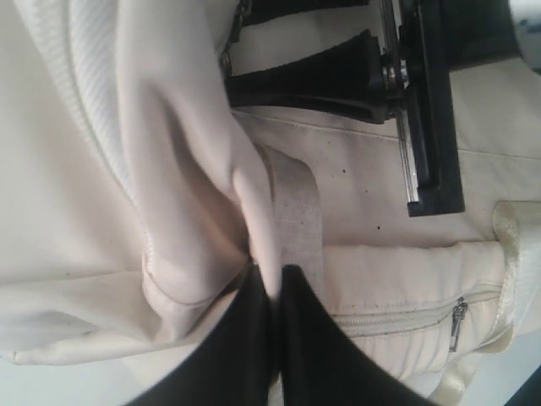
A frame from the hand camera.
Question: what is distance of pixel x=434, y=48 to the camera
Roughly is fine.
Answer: Pixel x=434, y=48 appears at a camera distance of 0.13 m.

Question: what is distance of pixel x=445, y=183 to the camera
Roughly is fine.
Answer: Pixel x=445, y=183 appears at a camera distance of 0.14 m.

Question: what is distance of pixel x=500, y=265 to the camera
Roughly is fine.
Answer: Pixel x=500, y=265 appears at a camera distance of 0.26 m.

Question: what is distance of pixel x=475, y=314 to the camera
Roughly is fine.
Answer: Pixel x=475, y=314 appears at a camera distance of 0.28 m.

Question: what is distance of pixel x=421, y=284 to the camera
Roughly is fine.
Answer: Pixel x=421, y=284 appears at a camera distance of 0.23 m.

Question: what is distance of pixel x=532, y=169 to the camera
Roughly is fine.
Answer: Pixel x=532, y=169 appears at a camera distance of 0.28 m.

